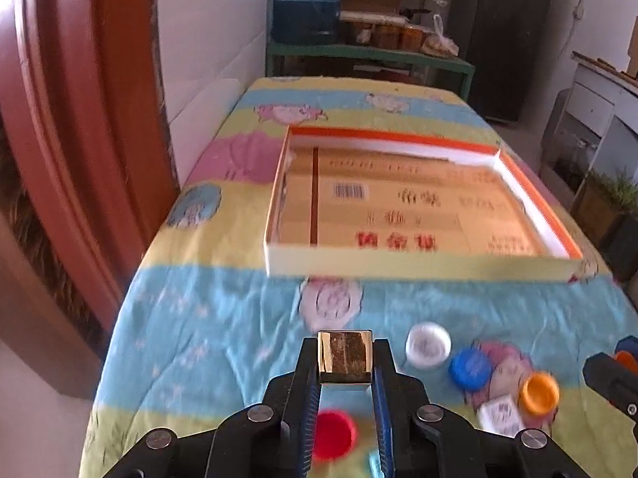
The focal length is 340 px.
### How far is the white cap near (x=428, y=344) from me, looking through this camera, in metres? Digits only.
0.23

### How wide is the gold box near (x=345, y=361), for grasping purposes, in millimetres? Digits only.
19

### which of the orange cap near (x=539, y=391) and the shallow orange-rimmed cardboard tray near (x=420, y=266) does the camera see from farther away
shallow orange-rimmed cardboard tray

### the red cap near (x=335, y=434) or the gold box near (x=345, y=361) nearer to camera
gold box

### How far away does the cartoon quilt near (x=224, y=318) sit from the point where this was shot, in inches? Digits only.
9

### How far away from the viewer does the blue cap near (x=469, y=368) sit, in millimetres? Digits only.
209

